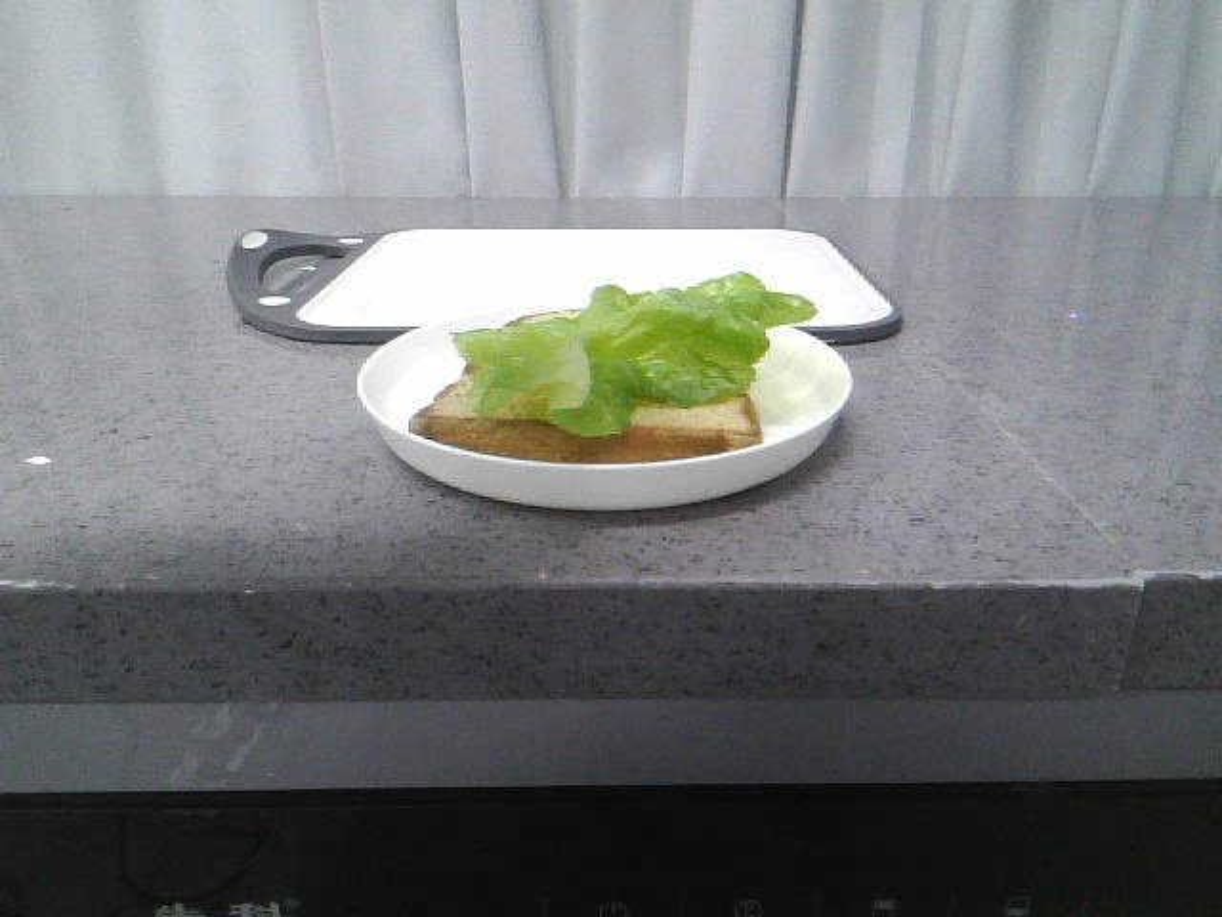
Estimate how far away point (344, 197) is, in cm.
84.8
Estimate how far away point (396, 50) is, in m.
0.797
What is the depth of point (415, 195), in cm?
84.5
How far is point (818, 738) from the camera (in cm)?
30.6
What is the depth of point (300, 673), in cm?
26.9
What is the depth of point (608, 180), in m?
0.841
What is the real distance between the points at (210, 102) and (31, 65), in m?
0.148
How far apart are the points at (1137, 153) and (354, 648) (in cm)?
84.5
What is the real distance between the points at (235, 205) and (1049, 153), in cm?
74.4
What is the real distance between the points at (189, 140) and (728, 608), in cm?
78.1
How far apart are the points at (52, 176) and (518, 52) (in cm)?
43.6
